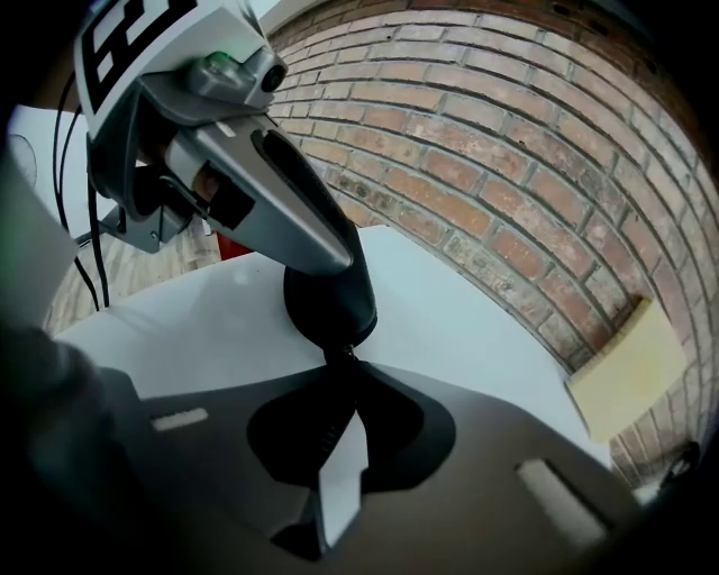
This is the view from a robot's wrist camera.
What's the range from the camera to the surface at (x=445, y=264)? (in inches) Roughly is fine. The camera sees the surface at (x=445, y=264) at a depth of 12 inches.
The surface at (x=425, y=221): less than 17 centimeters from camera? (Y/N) N
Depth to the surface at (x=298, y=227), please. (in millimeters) From where the picture was taken, the surface at (x=298, y=227) is about 68 millimeters away.
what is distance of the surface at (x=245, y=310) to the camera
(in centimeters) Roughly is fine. The surface at (x=245, y=310) lies at roughly 13 centimeters from the camera.
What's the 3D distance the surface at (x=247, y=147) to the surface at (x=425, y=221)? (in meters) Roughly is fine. The surface at (x=247, y=147) and the surface at (x=425, y=221) sit about 0.33 meters from each other.
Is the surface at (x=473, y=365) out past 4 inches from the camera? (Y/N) Y
